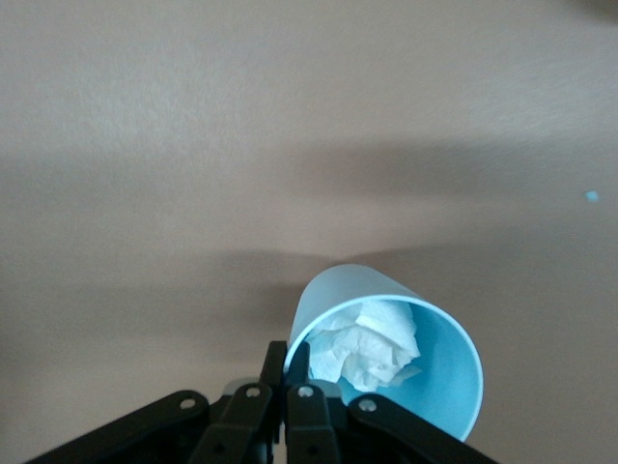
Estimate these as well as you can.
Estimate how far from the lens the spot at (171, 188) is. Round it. It's roughly 22 cm from the lens.
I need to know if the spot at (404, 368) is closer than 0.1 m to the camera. No.
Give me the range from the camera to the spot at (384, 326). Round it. Close to 17 cm.
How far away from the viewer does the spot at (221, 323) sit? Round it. Looks like 25 cm.
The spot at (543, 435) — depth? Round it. About 27 cm.
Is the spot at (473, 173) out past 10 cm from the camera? Yes.
